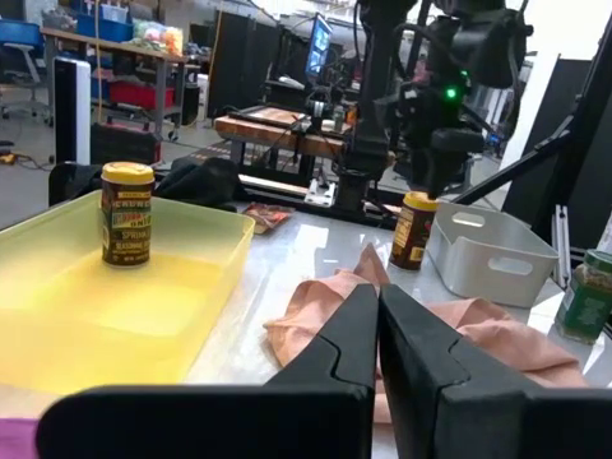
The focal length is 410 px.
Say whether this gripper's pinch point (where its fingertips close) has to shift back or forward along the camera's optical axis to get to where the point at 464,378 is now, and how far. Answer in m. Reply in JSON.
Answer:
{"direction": "back", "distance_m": 0.051}

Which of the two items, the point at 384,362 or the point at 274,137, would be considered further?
the point at 274,137

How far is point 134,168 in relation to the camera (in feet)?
1.541

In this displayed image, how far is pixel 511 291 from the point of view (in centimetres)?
53.6

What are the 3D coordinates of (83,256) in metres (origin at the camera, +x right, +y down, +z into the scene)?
(-0.250, 0.031, 0.486)

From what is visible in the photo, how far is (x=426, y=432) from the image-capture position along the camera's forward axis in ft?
0.213

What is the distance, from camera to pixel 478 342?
38.5cm

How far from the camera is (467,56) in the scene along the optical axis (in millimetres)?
425

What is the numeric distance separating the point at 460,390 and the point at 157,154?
12.608ft

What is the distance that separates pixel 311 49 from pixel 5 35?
294.8 centimetres

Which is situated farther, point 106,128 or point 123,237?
point 106,128

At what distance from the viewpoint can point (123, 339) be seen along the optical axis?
0.284m

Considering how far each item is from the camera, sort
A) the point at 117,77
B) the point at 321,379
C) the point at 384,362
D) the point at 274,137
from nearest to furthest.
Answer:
the point at 321,379, the point at 384,362, the point at 274,137, the point at 117,77

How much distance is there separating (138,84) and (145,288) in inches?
188.01

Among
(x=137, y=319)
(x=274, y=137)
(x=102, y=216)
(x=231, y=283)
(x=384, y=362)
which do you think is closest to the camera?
(x=384, y=362)

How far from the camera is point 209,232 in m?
0.528

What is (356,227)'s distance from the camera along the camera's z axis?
0.745 metres

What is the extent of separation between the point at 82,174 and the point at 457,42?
0.522 meters

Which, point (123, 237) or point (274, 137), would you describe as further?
point (274, 137)

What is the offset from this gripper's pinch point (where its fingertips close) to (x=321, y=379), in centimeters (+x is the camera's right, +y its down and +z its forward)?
(-1.7, 0.1, -4.9)

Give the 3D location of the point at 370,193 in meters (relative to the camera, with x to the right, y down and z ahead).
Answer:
(0.133, -0.074, 0.838)

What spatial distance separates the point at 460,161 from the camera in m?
0.501

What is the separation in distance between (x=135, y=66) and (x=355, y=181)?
4618 millimetres

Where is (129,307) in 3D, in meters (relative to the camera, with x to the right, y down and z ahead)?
(-0.170, 0.076, 0.413)

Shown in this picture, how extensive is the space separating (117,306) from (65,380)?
10.9 centimetres

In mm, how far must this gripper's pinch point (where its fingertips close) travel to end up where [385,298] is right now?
17

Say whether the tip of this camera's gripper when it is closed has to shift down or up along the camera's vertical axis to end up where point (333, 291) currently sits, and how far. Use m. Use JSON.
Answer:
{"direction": "down", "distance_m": 0.042}
